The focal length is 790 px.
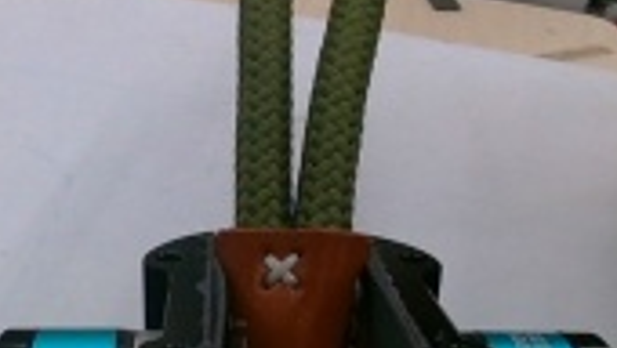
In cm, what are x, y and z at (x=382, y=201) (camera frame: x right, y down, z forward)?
(3.6, 1.4, 40.7)

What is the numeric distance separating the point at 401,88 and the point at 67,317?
262mm

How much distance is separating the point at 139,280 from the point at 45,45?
0.693ft

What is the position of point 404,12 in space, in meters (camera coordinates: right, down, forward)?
(0.068, -0.116, 0.605)

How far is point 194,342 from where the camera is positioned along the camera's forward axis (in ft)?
0.236

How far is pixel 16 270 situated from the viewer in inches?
13.11

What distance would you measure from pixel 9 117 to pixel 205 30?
0.498 ft

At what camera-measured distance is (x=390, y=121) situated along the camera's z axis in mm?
467

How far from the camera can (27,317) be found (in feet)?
1.028

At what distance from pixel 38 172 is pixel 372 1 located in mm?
321

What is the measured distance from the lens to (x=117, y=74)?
1.531 ft

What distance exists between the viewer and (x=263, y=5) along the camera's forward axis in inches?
3.97

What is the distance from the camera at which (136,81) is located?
0.462m

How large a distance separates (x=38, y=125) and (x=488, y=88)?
27.2 centimetres

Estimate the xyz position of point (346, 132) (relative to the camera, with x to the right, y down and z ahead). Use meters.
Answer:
(0.004, -0.005, 0.096)

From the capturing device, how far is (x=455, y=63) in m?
0.529

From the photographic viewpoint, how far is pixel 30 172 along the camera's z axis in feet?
1.270

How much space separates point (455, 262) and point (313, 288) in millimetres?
301
